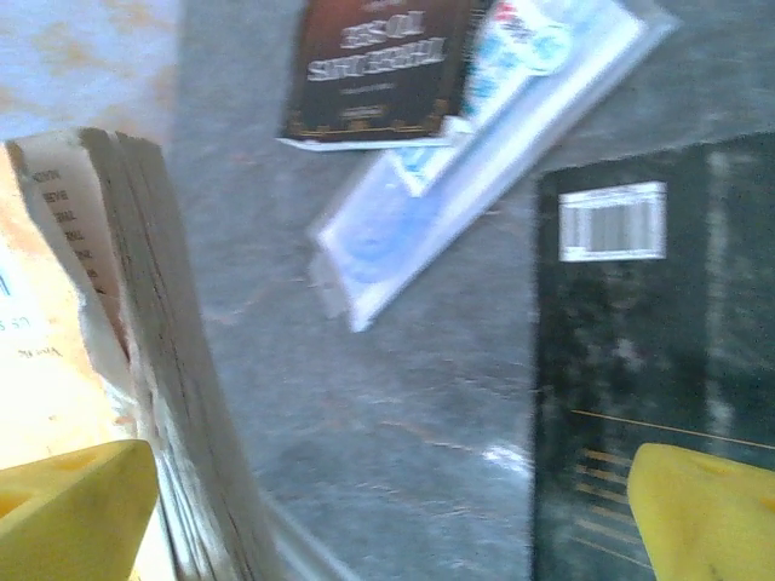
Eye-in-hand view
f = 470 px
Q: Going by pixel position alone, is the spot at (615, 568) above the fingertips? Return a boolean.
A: false
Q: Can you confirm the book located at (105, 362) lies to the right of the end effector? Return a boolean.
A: false
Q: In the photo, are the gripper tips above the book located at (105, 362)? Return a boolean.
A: false
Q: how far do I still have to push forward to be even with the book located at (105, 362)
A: 0.011 meters
